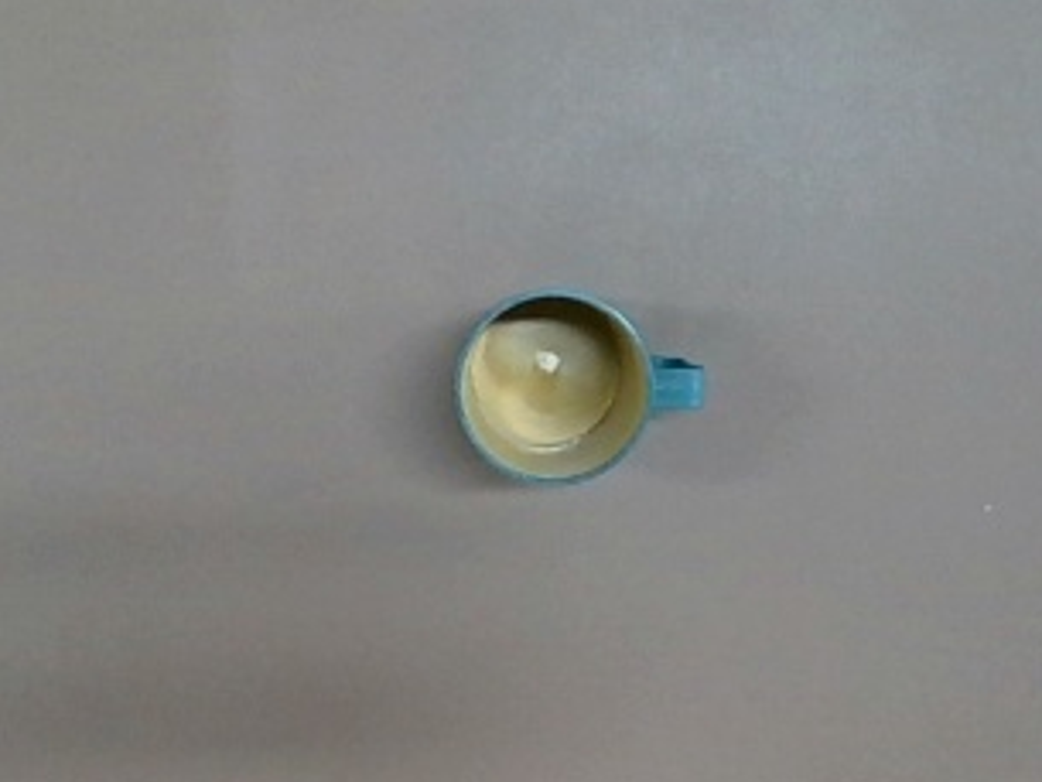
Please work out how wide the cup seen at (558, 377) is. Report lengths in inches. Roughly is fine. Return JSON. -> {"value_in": 4}
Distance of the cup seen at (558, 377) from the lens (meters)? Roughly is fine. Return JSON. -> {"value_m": 0.64}
